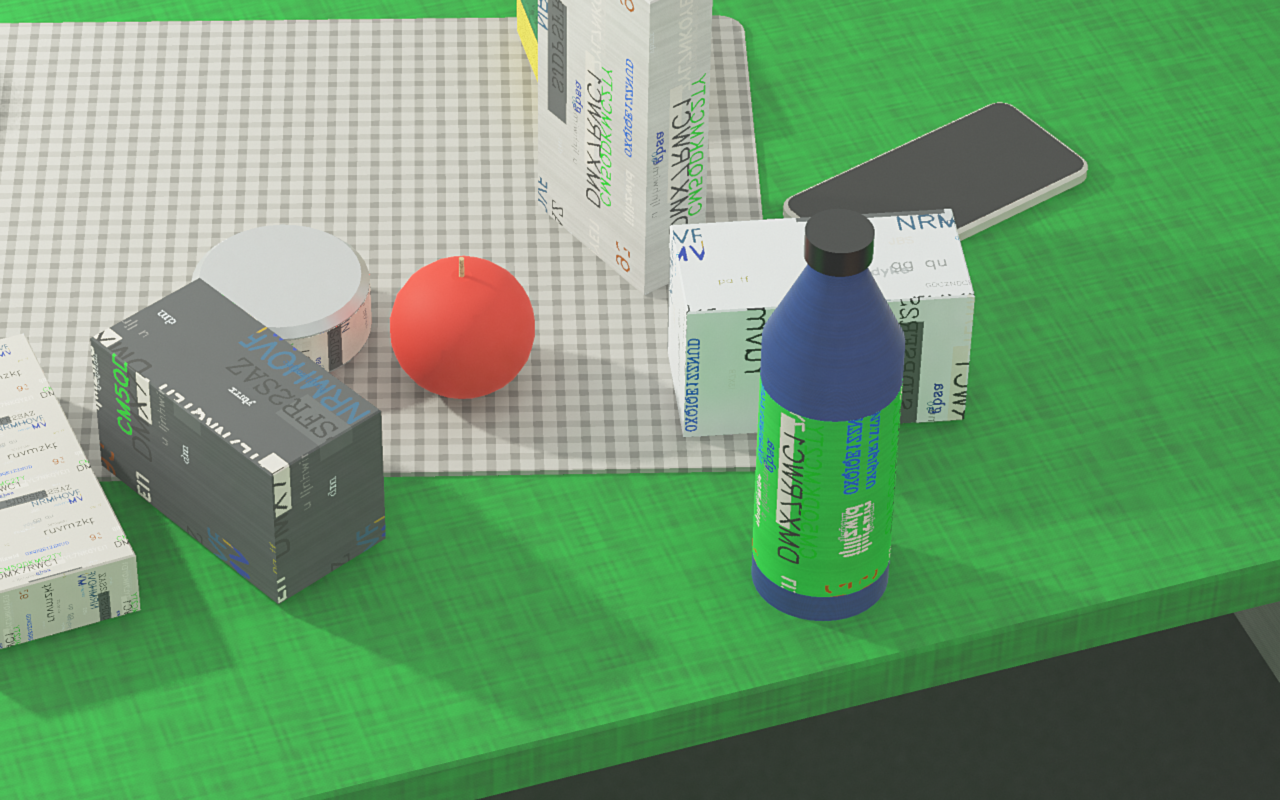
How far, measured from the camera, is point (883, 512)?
6.248ft

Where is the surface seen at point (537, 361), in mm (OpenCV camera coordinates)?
(-49, -18, 2058)

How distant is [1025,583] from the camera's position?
76.81 inches

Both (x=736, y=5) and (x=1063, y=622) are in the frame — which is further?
(x=736, y=5)

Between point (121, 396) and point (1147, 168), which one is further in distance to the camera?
point (1147, 168)

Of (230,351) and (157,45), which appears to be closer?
(230,351)

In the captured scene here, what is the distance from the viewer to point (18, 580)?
188.9 centimetres

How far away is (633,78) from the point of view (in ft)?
6.628

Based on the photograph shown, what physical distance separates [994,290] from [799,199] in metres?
0.112

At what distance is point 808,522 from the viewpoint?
1892mm

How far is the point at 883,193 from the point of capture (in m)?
2.151

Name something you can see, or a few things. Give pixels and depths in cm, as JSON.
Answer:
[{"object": "bottle", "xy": [828, 430], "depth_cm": 185.5}, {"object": "phone", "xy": [956, 173], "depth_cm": 216.4}]

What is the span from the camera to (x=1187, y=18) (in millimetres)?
2281

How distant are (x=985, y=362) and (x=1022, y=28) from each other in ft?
0.899

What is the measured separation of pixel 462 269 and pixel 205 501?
169mm

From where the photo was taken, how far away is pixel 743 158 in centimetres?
218.0

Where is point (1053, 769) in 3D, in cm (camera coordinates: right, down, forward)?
(26.1, 23.3, 271.6)

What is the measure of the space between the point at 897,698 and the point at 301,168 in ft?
2.455
